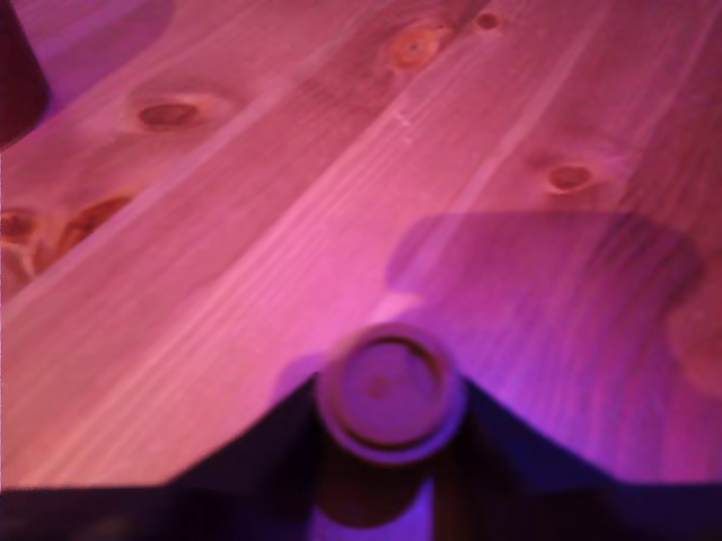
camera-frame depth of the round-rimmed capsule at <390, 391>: 9.6 centimetres.
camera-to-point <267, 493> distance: 8.1 centimetres.
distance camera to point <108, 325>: 14.7 centimetres.
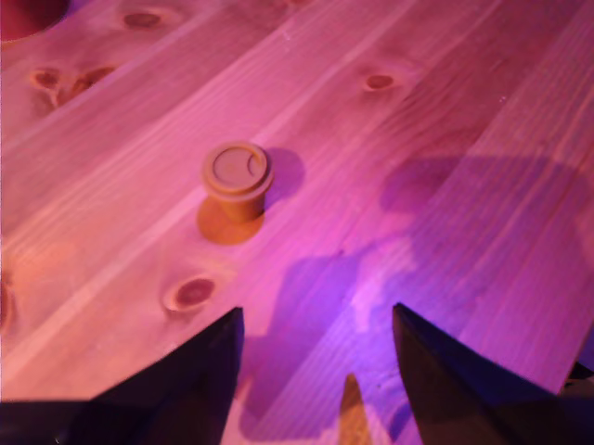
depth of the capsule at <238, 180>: 17.4 centimetres.
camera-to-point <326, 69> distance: 24.7 centimetres.
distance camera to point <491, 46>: 26.0 centimetres.
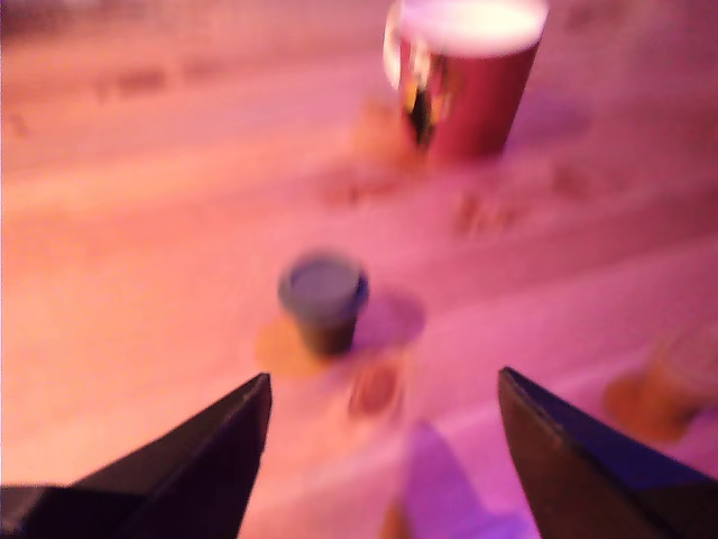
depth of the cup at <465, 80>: 27.8 centimetres.
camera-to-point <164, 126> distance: 36.1 centimetres.
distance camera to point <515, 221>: 29.3 centimetres.
